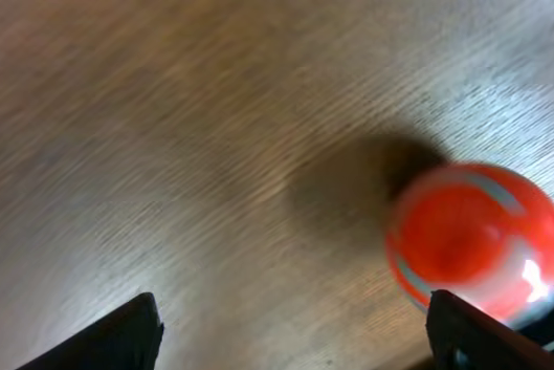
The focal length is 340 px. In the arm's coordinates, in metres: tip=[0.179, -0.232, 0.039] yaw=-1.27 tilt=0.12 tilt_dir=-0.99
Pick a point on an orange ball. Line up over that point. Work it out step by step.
Orange ball: at (479, 240)
Where the gripper would land: (281, 220)
Error right in the picture ≈ 0.059 m
Error up in the picture ≈ 0.013 m (measured parallel to the ground, though from here the point appears below the landing spot)
Picture right, in the arm's axes = (cos(yaw), sin(yaw)) = (cos(-1.27), sin(-1.27)) = (0.296, -0.955)
Picture up, in the arm's axes = (-sin(yaw), cos(yaw)) = (0.955, 0.296)
Move = error right × picture right + error up × picture up = 0.059 × (0.296, -0.955) + 0.013 × (0.955, 0.296) = (0.030, -0.052) m
Goal = tip + move = (0.179, -0.232) + (0.030, -0.052) = (0.209, -0.284) m
Distance to move = √(0.030² + (-0.052)²) = 0.060 m
Lined up already (within 0.02 m)? 0.060 ≥ 0.02, so no
